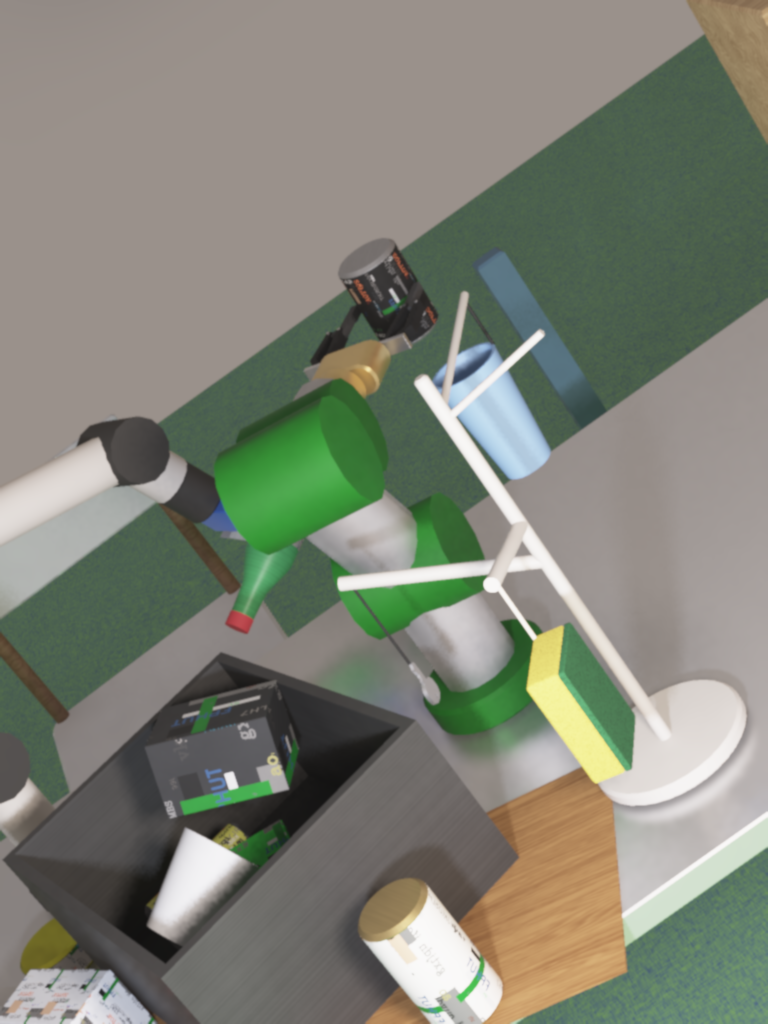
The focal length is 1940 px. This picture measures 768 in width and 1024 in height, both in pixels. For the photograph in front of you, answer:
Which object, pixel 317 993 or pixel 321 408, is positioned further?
pixel 321 408

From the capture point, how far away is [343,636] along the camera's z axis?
2.277 meters

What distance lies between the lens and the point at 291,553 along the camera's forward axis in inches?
91.17

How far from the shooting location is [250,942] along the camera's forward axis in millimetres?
1588

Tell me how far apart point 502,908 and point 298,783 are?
0.423 metres

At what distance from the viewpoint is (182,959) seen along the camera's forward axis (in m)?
1.559

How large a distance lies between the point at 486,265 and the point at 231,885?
4.218 feet

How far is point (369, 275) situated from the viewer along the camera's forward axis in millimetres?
2160

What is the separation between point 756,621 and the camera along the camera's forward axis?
179.9 cm

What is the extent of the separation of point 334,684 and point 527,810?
47.3 centimetres

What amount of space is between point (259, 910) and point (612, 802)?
0.329 metres

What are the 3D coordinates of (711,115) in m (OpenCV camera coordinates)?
(0.929, -1.124, 5.511)

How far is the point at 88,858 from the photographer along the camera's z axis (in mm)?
1931

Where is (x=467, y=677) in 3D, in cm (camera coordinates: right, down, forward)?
(8.3, 16.4, 192.1)

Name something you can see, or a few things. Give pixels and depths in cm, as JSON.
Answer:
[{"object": "key", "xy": [427, 685], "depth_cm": 171.8}, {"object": "can", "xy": [383, 286], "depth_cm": 216.7}]

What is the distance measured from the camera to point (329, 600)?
437.4cm

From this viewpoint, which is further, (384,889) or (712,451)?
(712,451)

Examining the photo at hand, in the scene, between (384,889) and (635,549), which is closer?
(384,889)
